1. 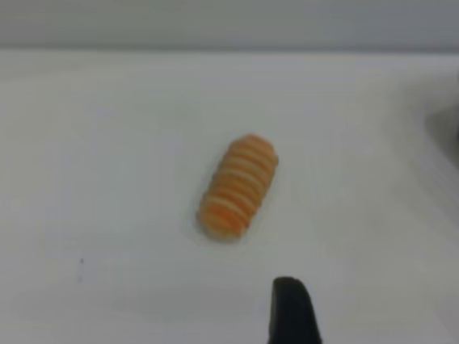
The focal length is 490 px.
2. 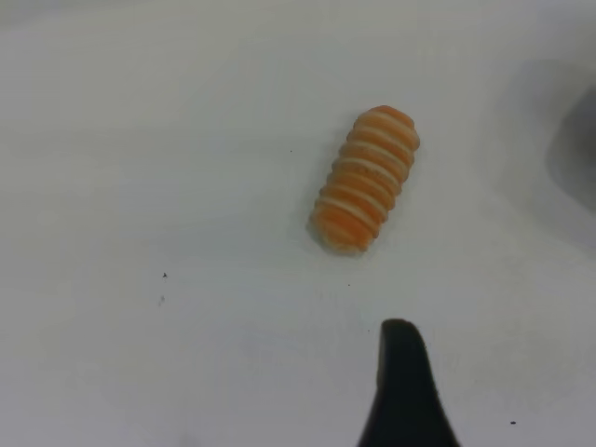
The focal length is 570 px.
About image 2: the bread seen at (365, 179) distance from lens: 47.9 cm.
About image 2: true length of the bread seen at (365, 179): 14.6 cm.
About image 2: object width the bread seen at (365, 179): 6.2 cm.
